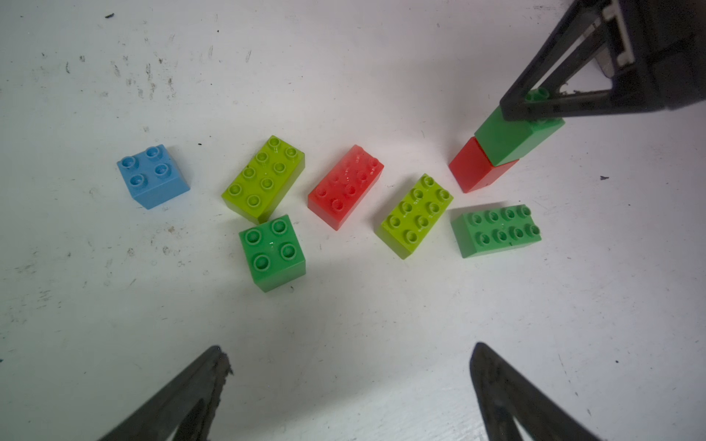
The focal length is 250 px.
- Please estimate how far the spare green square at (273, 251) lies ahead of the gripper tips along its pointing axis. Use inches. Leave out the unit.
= 2.4
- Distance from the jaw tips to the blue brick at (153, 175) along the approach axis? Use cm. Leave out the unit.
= 10.8
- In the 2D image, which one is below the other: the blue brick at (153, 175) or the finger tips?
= the finger tips
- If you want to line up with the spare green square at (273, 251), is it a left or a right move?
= left
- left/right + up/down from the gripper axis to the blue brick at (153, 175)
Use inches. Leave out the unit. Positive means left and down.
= +5.5, -1.3
